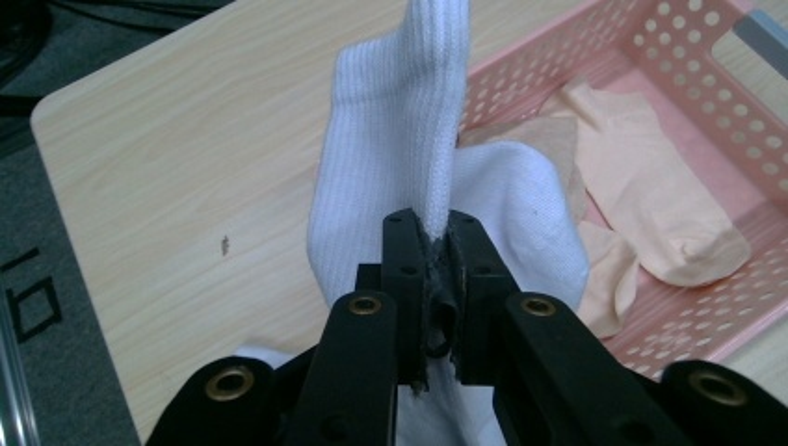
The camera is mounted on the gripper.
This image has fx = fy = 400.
The beige sock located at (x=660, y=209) won't move. To reach it, does the basket located at (x=632, y=43) go up or down in the image?
down
For the beige sock to end up horizontally centred in the image, which way sideways does it need to move?
left
